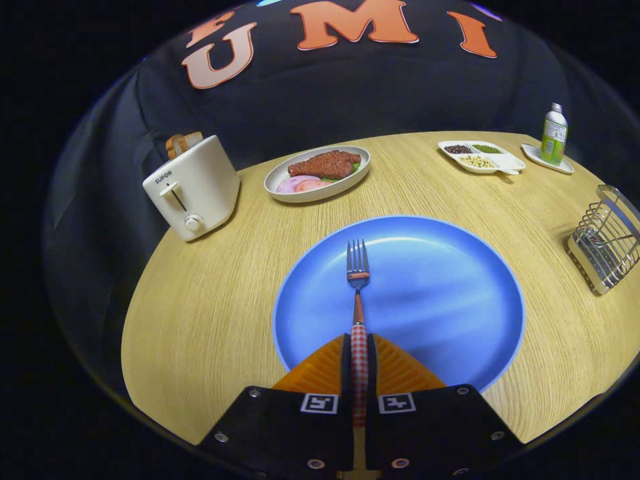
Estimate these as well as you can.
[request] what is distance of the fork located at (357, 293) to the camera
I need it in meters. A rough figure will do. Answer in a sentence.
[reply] Relative to the camera, the fork located at (357, 293) sits at a depth of 0.18 meters.
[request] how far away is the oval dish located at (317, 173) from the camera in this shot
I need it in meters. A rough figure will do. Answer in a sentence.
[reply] Looking through the camera, the oval dish located at (317, 173) is about 0.36 meters away.
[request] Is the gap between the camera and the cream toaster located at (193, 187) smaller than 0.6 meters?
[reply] yes
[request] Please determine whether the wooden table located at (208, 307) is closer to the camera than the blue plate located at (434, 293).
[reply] no
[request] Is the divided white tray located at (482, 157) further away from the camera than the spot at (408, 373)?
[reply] yes
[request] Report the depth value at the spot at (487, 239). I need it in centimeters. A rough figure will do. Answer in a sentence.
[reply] The distance from the camera to the spot at (487, 239) is 18 centimeters.
